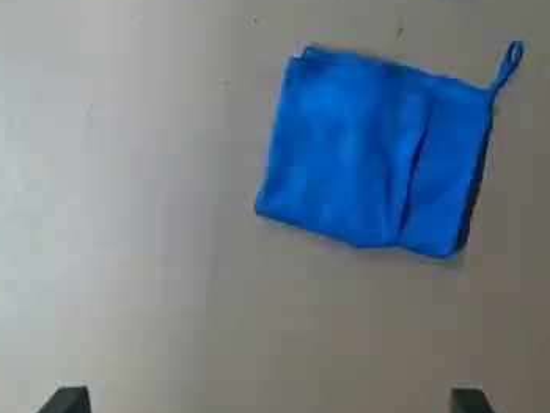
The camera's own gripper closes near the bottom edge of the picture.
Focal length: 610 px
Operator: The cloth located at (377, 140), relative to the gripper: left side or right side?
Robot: right
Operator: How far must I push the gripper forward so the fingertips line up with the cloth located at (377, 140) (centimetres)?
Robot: about 34.3 centimeters
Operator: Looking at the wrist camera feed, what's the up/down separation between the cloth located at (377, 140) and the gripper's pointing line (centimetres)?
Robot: up: 4.8 centimeters
